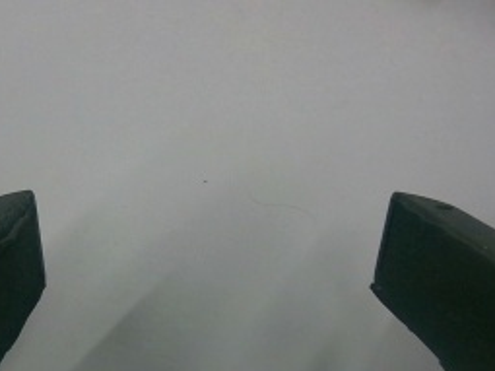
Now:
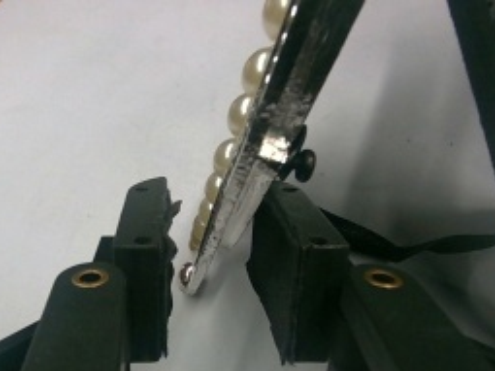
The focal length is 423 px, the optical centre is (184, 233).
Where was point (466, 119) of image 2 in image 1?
out of view
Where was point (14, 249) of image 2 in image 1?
out of view
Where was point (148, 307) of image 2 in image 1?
on the gripper
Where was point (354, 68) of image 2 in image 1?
out of view
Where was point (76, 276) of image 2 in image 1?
on the gripper
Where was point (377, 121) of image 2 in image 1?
out of view
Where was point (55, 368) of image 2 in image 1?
on the gripper
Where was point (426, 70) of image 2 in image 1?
out of view
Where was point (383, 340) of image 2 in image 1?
on the gripper
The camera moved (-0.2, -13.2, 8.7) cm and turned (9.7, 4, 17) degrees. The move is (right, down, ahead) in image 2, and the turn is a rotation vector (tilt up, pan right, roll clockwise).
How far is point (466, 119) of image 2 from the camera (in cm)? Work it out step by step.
Same point in image 1: out of view, so can't triangulate
Estimated depth ≈ 18.7 cm
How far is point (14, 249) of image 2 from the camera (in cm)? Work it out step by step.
Same point in image 1: out of view, so can't triangulate
Estimated depth ≈ 18.2 cm
